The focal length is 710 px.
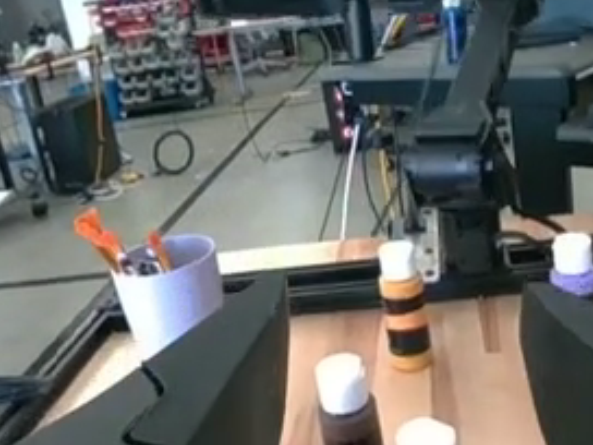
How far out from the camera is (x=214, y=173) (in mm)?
4334

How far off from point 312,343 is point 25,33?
16.833 ft

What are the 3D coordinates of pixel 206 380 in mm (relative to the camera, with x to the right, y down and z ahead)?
(-9, 16, 74)

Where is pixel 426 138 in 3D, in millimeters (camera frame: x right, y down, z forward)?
(114, -74, 610)

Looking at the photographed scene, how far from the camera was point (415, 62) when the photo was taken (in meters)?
1.11

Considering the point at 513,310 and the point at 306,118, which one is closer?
the point at 513,310

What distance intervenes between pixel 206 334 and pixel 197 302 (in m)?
0.42

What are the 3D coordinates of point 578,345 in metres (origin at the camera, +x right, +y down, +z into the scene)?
(0.034, 0.015, 0.084)

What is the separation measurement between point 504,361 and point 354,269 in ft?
0.68

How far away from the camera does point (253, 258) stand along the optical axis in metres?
0.83

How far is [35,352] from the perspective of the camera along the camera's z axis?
2.60m

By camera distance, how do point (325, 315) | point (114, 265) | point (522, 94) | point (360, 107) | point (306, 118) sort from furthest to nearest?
point (306, 118) > point (360, 107) > point (522, 94) > point (325, 315) > point (114, 265)

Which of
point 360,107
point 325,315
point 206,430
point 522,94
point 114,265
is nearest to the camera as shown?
point 206,430

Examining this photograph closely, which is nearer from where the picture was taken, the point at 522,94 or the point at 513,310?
the point at 513,310

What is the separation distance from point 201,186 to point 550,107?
3.38 metres

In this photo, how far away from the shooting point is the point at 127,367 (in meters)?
0.65

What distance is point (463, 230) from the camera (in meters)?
0.63

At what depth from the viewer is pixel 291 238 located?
10.352 feet

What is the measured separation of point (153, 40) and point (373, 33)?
185.58 inches

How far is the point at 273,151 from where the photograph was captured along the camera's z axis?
15.217ft

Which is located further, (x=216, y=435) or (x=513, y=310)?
(x=513, y=310)

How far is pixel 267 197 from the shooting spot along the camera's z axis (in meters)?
3.76
